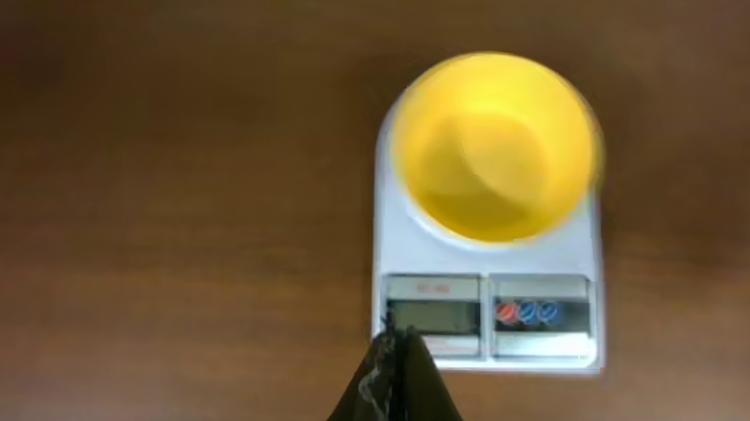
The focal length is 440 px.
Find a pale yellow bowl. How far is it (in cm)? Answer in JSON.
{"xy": [497, 134], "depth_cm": 29.9}
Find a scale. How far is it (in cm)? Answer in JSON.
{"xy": [501, 302], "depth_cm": 29.3}
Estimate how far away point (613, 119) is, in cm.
34.5
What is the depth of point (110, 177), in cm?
34.5
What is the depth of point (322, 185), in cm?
33.8
